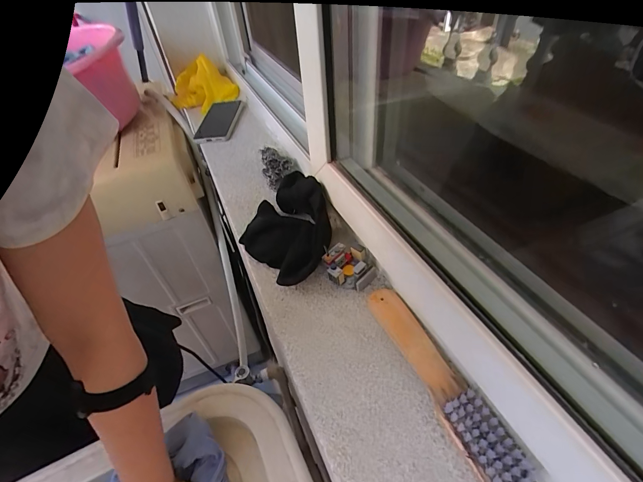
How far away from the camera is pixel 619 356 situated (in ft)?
0.724

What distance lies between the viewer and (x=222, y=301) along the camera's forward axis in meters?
0.959

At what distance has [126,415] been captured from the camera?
35.6 centimetres

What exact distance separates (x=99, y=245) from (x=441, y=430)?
0.344 metres

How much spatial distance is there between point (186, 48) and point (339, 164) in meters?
0.664

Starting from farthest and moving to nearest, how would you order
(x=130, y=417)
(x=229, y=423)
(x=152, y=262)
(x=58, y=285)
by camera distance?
(x=152, y=262), (x=229, y=423), (x=130, y=417), (x=58, y=285)

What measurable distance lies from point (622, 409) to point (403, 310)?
191 mm

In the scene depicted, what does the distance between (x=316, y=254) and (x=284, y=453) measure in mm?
245

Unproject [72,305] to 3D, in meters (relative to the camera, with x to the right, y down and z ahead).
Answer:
(-0.220, 0.057, 0.301)

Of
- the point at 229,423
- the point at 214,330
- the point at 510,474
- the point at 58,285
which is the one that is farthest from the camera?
the point at 214,330

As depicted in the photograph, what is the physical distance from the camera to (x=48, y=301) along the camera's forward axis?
295mm

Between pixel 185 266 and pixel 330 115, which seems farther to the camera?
pixel 185 266

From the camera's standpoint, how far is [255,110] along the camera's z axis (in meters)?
0.697

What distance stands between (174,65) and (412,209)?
0.782 m

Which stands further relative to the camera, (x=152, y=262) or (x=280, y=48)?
(x=152, y=262)

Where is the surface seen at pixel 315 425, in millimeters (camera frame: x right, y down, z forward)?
(-6, 169, 313)

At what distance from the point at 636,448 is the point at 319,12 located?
386 mm

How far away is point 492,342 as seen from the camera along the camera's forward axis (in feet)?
0.814

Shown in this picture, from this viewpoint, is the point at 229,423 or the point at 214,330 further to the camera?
the point at 214,330

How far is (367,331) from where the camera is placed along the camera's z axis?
37.1 centimetres

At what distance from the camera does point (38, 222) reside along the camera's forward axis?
0.797 ft

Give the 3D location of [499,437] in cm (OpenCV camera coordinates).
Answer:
(13.7, 15.1, 26.2)

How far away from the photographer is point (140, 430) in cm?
36.3
